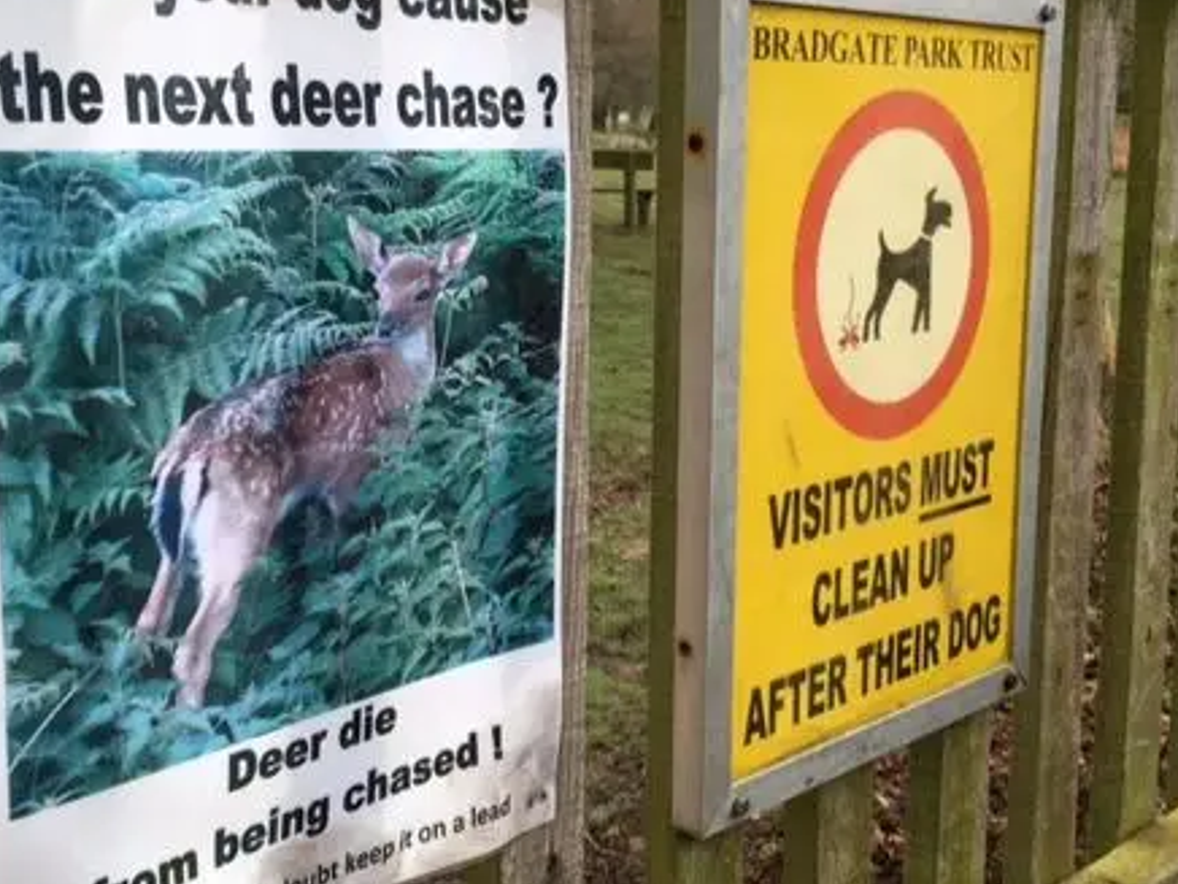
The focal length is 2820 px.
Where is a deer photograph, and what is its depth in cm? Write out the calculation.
Position in the image: (263, 439)
Opposite edges: (14, 812), (463, 152)
Size in pixels = √((463 − 14)² + (812 − 152)²) = 798 px
Physical size ≈ 33.5 cm
Distance = focal length × physical size ÷ size in pixels = 2820 × 33.5 ÷ 798 = 118.4 cm
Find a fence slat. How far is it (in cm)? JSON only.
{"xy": [1146, 393], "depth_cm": 175.1}
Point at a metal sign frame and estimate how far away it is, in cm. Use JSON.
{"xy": [720, 366], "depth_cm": 134.7}
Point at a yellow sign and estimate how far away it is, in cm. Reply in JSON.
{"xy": [852, 366], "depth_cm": 143.9}
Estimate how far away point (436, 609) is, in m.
1.270
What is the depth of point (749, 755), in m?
1.407
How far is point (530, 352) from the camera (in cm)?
129.9
